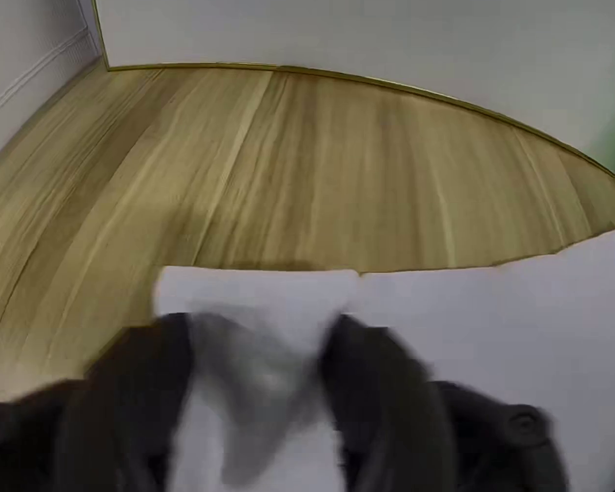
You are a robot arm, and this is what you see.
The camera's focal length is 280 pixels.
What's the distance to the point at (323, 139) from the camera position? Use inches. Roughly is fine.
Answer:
around 8 in
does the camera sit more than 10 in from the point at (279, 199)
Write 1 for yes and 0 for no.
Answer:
0
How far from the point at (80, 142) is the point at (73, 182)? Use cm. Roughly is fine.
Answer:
around 5 cm
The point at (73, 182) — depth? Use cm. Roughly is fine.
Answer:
around 15 cm
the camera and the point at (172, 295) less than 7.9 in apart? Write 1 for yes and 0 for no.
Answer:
1
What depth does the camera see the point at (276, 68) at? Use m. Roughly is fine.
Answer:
around 0.23 m
